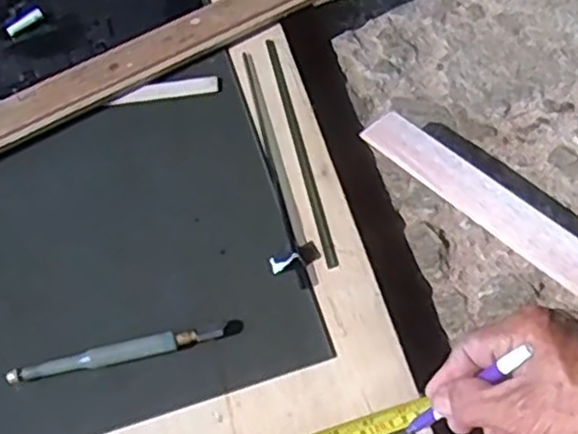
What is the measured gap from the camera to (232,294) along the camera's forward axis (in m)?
0.575

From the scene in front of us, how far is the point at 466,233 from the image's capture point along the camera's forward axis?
63.8cm

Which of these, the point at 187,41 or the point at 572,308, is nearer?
the point at 572,308

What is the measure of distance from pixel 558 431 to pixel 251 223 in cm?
31.0

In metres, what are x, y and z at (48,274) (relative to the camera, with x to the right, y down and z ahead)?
(-0.203, 0.049, 0.625)

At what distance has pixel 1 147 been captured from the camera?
0.681 metres

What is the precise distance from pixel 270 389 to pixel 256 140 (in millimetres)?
239

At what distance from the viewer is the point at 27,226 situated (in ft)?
2.118

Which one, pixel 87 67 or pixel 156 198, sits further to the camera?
pixel 87 67

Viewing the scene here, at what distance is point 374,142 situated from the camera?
0.644 meters

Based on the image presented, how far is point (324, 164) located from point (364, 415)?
22.8 cm

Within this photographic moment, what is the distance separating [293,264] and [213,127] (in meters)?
0.178

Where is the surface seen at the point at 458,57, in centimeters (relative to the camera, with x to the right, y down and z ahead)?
(18.0, -17.0, 76.5)

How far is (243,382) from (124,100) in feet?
1.019

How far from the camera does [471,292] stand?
599 mm

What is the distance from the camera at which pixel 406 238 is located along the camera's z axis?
2.082ft

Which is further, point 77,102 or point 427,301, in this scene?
point 77,102

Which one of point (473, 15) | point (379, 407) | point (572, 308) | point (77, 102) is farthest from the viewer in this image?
point (473, 15)

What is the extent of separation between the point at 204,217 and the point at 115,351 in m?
0.137

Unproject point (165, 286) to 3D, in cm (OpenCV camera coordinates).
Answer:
(-9.9, 5.6, 59.1)

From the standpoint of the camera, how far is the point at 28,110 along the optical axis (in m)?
0.696

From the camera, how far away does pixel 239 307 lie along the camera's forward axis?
56.6cm

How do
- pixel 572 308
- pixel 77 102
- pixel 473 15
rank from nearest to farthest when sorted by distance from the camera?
pixel 572 308, pixel 77 102, pixel 473 15
